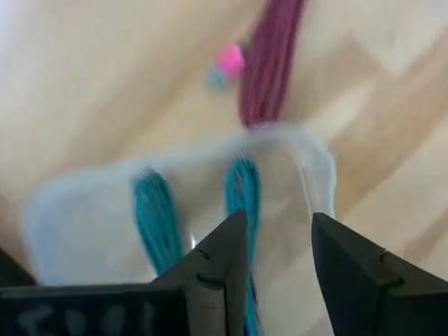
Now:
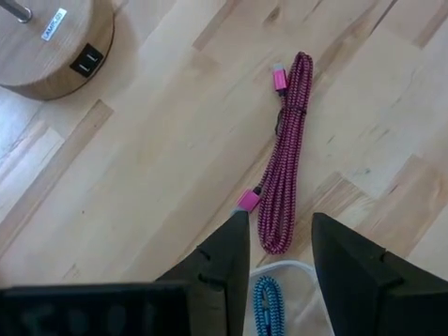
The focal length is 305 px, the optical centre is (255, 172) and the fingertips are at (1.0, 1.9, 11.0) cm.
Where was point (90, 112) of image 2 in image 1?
out of view
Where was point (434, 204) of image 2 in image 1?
out of view
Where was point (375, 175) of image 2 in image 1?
[399, 42]
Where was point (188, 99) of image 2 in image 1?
out of view
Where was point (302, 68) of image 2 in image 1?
out of view
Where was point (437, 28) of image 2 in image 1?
out of view
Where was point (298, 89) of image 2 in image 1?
out of view
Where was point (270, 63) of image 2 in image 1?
out of view
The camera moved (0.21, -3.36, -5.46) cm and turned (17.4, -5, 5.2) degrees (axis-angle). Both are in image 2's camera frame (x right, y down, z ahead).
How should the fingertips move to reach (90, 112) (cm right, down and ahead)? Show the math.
Same point in image 1: out of view, so can't triangulate
Depth by eye ~ 29.5 cm
Right of the camera ~ -16.1 cm
Down from the camera ~ -5.9 cm
From the fingertips = (right, down, depth) - fingertips = (-16.1, -5.9, 29.5) - (1.0, 1.9, 11.0) = (-17.1, -7.8, 18.5) cm
Is that point where the fingertips would close? no
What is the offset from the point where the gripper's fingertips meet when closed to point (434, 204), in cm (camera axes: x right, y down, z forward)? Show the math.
Same point in image 1: out of view, so can't triangulate
Depth by eye ~ 24.1 cm
Right of the camera ~ 14.3 cm
Down from the camera ~ 2.6 cm
From the fingertips = (right, down, depth) - fingertips = (14.3, 2.6, 24.1) - (1.0, 1.9, 11.0) = (13.3, 0.7, 13.1) cm
Is that point where the fingertips would close? no
